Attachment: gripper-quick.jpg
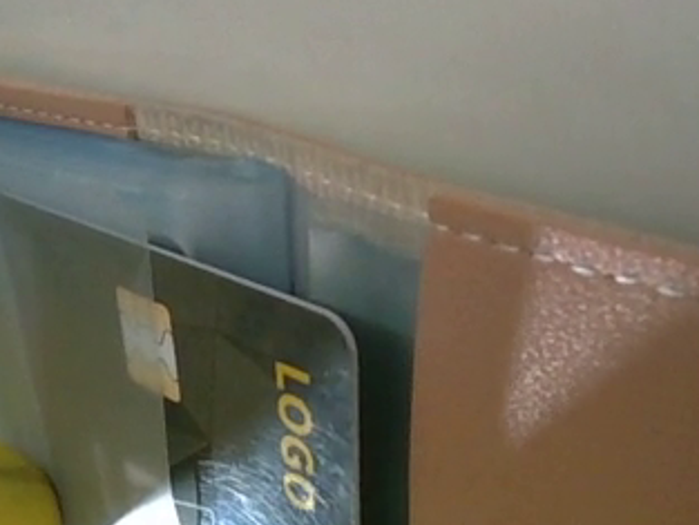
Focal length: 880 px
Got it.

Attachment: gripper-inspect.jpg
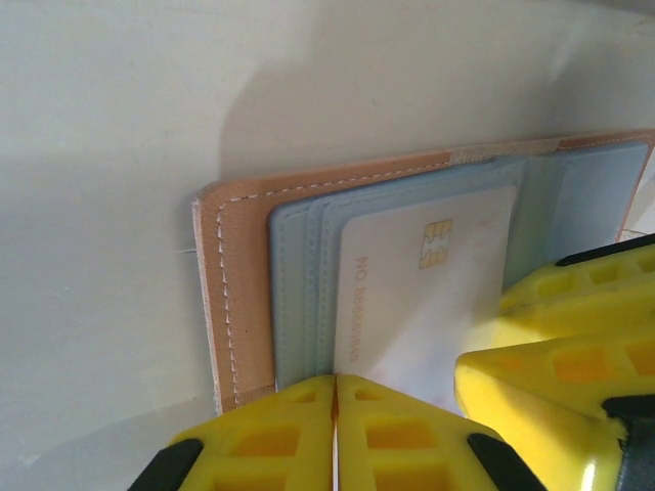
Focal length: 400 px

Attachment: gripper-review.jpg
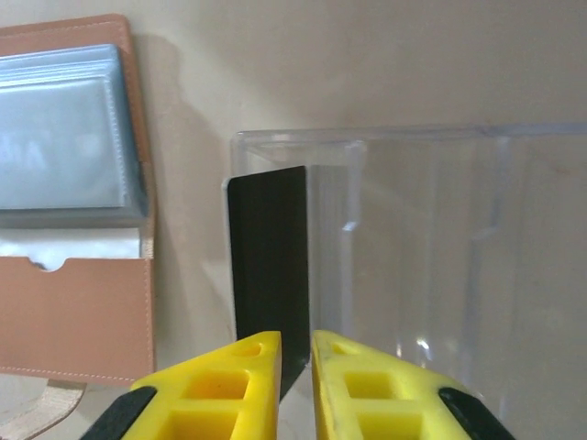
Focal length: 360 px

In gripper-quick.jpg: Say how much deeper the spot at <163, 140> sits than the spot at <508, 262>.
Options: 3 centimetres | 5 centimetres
3 centimetres
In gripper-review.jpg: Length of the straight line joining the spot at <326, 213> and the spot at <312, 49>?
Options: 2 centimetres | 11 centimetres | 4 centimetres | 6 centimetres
6 centimetres
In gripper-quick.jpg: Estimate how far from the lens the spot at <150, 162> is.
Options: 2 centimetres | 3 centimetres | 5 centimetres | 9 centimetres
9 centimetres
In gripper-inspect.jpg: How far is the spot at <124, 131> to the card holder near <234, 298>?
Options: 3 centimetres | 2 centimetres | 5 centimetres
3 centimetres
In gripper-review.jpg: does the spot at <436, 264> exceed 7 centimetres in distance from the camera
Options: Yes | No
Yes
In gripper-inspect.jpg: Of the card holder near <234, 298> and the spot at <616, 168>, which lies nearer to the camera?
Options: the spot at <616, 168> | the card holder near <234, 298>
the card holder near <234, 298>
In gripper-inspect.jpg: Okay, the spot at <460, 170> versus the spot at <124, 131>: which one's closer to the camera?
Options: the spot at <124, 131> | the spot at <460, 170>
the spot at <124, 131>
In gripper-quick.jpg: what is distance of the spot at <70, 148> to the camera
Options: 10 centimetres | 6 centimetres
10 centimetres
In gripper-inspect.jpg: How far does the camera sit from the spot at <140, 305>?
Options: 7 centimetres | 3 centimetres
7 centimetres
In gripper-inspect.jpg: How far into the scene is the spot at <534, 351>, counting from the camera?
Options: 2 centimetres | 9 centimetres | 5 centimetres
9 centimetres
